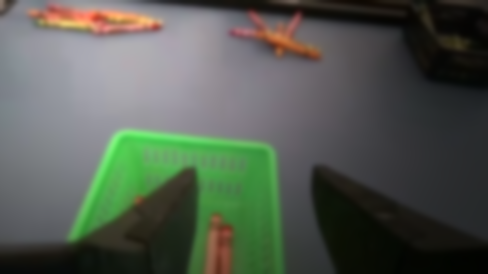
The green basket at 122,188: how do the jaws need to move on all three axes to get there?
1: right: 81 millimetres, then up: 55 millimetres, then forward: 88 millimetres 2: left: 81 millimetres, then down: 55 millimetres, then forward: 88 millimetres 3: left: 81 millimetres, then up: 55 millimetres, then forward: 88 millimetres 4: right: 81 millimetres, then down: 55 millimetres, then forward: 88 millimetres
2
